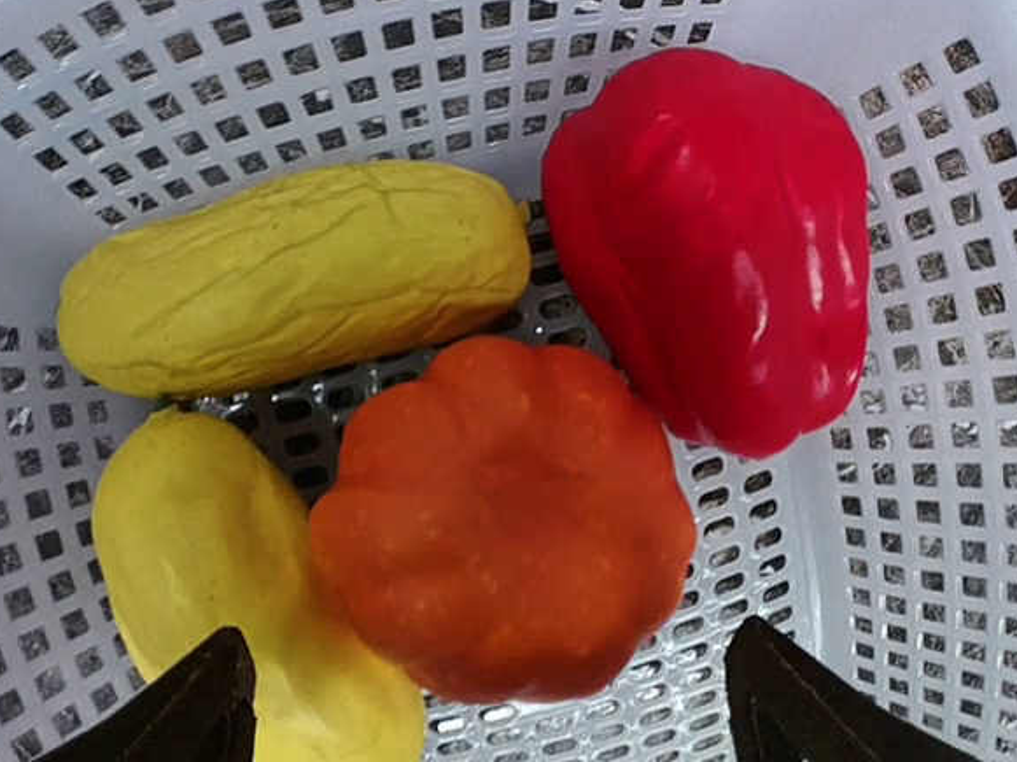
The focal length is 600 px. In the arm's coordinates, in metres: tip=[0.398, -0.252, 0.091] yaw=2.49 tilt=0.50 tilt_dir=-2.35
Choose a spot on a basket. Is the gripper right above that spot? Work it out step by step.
Basket: at (912, 535)
Going straight down, the gripper lands at: (491, 656)
Gap right in the image: about 0.116 m
Gap up in the image: about 0.003 m
Image right, in the arm's axes = (cos(yaw), sin(yaw)) = (cos(2.49), sin(2.49)) = (-0.795, 0.606)
Image up, in the arm's axes = (-sin(yaw), cos(yaw)) = (-0.606, -0.795)
Move = gap right * image right + gap up * image up = 0.116 * (-0.795, 0.606) + 0.003 * (-0.606, -0.795) = (-0.094, 0.068) m
New position = tip + move = (0.398, -0.252) + (-0.094, 0.068) = (0.304, -0.184) m
Distance to move = sqrt((-0.094)^2 + 0.068^2) = 0.116 m
Lined up (within 0.02 m)? 0.116 >= 0.02, so no
